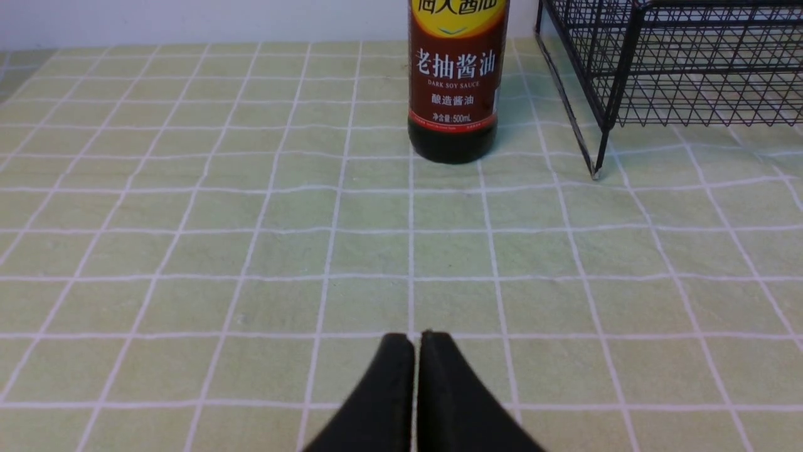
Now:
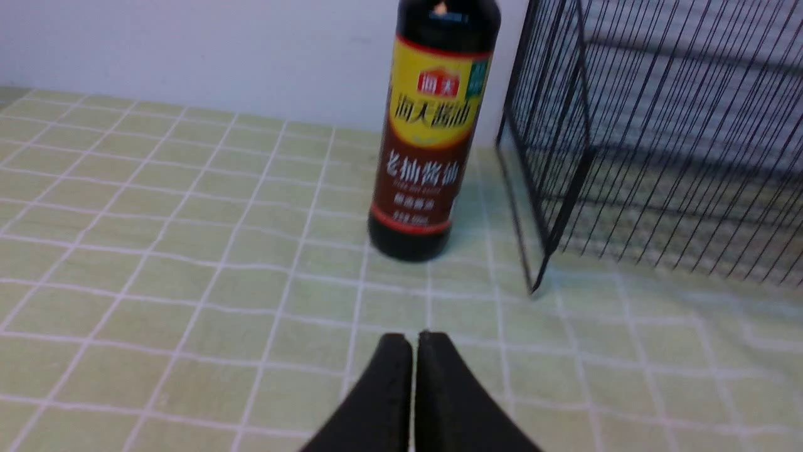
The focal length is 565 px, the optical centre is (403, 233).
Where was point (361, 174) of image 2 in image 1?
[396, 82]
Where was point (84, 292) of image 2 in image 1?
[143, 233]
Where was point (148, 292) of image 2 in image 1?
[205, 225]
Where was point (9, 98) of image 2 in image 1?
[37, 64]
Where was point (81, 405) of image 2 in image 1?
[159, 335]
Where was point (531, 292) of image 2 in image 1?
[593, 174]
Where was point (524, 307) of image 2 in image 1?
[588, 190]
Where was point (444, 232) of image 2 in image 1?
[490, 127]
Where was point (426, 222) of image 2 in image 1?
[469, 119]
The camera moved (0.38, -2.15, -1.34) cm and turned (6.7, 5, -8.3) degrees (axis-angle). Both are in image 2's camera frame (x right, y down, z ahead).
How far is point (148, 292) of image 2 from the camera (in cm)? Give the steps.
Match in image 1: (205, 225)
Lens distortion: small
Without the rotation = (205, 225) rotated by (-6.7, -5, 8.3) degrees = (146, 259)
Parallax in y = 259 - 292 = -33 px
Pixels from centre = 259 - 233 = 26 px
Depth = (focal length * move down - pixels from centre * move ahead) / parallax = (565 * (-2.15) - 26 * (-1.34)) / (-33) = (-1214.75 - (-34.84)) / (-33) = -1179.91 / (-33) = 35.8 cm
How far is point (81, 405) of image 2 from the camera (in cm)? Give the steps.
Match in image 1: (159, 335)
Lens distortion: small
Without the rotation = (159, 335) rotated by (-6.7, -5, 8.3) degrees = (73, 368)
Parallax in y = 368 - 405 = -37 px
Pixels from centre = 368 - 233 = 135 px
Depth = (focal length * move down - pixels from centre * move ahead) / parallax = (565 * (-2.15) - 135 * (-1.34)) / (-37) = (-1214.75 - (-180.9)) / (-37) = -1033.85 / (-37) = 27.9 cm
